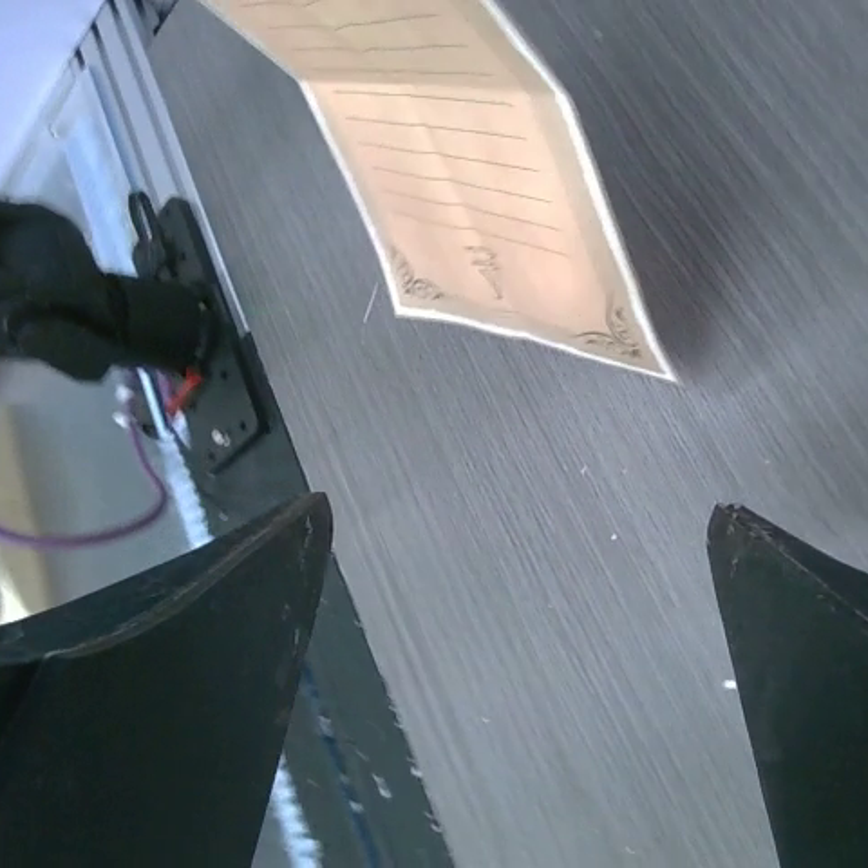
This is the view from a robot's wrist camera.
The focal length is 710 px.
lateral offset of the paper at pixel <451, 127> from the gripper fingers (mm)? Use a full sentence.

To be in line with the paper at pixel <451, 127>, the fingertips should slide 27 millimeters left.

So how far away from us is the paper at pixel <451, 127> in this picture (mm)? Use a full sentence.

In camera coordinates, the paper at pixel <451, 127> has a depth of 263 millimeters.

